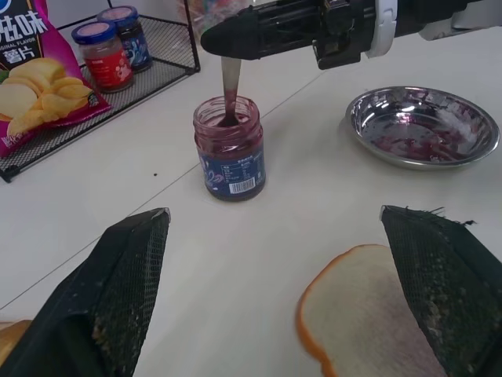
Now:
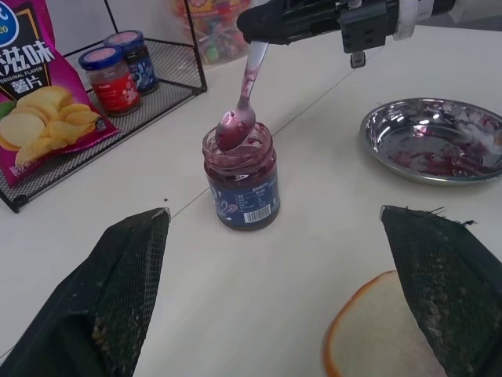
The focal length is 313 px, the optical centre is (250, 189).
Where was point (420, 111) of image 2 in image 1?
[404, 99]
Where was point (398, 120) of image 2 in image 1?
[382, 107]
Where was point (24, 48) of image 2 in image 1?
[17, 17]
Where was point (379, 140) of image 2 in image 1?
[363, 125]
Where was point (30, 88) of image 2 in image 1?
[22, 59]
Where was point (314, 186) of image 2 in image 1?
[298, 166]
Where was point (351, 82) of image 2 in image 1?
[342, 69]
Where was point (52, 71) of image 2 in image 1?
[44, 43]
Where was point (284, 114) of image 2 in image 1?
[274, 97]
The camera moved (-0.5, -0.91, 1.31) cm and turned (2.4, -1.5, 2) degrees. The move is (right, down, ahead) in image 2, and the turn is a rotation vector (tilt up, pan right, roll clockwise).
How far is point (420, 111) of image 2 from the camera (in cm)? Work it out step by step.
Same point in image 1: (404, 99)
Lens distortion: small
Corrected for the turn = (404, 99) rotated by (-2.4, 1.5, -2) degrees = (409, 107)
Shift in x = 409 − 420 = -11 px
Pixels from centre = 409 − 250 = 159 px
Depth = (focal length × move right − pixels from centre × move ahead) / shift = (313 × (-0.5) − 159 × 1.31) / (-11) = (-156.5 − 208.29) / (-11) = -364.79 / (-11) = 33.2 cm
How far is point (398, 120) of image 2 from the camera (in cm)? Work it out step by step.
Same point in image 1: (382, 107)
Lens distortion: small
Corrected for the turn = (382, 107) rotated by (-2.4, 1.5, -2) degrees = (388, 115)
Shift in x = 388 − 398 = -10 px
Pixels from centre = 388 − 250 = 138 px
Depth = (focal length × move right − pixels from centre × move ahead) / shift = (313 × (-0.5) − 138 × 1.31) / (-10) = (-156.5 − 180.78) / (-10) = -337.28 / (-10) = 33.7 cm
